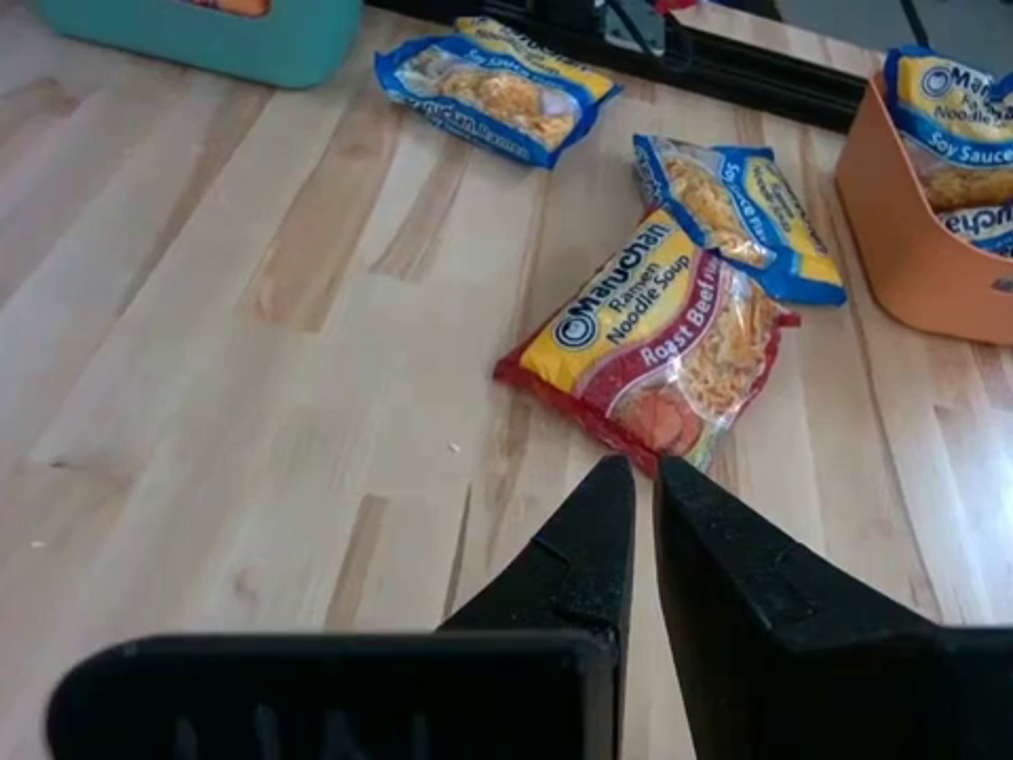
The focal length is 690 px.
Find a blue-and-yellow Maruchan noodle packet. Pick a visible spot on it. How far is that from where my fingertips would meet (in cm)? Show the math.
Where the fingertips would meet: at (654, 499), depth ≈ 10.9 cm
Blue-and-yellow Maruchan noodle packet: at (499, 91), depth ≈ 44.8 cm
Ahead = object depth - fingertip depth = 44.8 - 10.9 = 33.9 cm
Right of the fingertips ≈ -6.8 cm
Down from the fingertips ≈ -20.7 cm
Distance = √(ahead² + right² + down²) = √(33.9² + (-6.8)² + (-20.7)²) = 40.3 cm
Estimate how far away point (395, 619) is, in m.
0.268
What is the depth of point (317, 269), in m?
0.363
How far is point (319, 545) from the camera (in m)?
0.278
